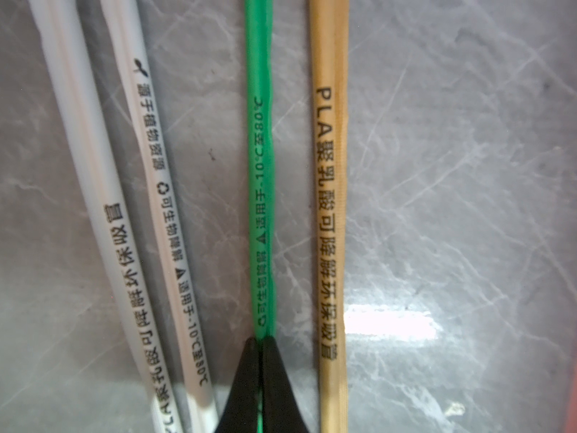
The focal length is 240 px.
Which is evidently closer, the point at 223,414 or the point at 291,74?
the point at 223,414

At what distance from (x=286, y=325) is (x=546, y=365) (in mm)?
102

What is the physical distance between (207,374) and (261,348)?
2.5 cm

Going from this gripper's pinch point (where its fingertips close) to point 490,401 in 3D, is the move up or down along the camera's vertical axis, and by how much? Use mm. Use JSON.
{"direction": "down", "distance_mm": 20}

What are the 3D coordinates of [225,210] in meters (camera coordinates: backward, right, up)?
(-0.088, -0.024, 0.002)

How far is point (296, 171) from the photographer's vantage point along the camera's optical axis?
0.288 ft

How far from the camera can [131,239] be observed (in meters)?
0.082

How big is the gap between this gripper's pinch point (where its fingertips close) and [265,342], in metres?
0.008

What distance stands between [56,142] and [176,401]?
0.106 meters

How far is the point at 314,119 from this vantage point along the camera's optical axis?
85 mm

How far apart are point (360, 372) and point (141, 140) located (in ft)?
0.384

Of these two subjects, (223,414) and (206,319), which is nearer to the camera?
(223,414)

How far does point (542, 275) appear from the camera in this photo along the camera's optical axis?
3.94 inches

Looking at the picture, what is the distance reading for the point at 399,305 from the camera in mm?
98

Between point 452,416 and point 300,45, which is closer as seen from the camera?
point 300,45

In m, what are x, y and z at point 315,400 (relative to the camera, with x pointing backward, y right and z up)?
(-0.102, 0.010, -0.070)

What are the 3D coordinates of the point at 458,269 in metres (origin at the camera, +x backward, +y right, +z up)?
(-0.097, 0.062, -0.018)

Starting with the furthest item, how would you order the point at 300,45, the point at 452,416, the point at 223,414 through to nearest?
the point at 452,416 → the point at 300,45 → the point at 223,414

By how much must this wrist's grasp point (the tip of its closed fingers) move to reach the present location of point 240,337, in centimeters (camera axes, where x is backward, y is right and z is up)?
(0.0, -0.9, 0.4)

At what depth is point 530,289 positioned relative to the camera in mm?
100

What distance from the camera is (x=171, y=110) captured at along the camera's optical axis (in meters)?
0.081

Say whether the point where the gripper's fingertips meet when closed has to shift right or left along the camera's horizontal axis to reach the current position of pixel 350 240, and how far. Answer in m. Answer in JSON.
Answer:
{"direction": "right", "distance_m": 0.033}

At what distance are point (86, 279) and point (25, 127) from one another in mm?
57

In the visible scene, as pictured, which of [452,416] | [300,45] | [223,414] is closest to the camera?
[223,414]

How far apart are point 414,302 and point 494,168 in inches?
2.06

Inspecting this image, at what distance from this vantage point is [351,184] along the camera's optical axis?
90 mm

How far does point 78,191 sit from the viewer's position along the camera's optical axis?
0.270 ft
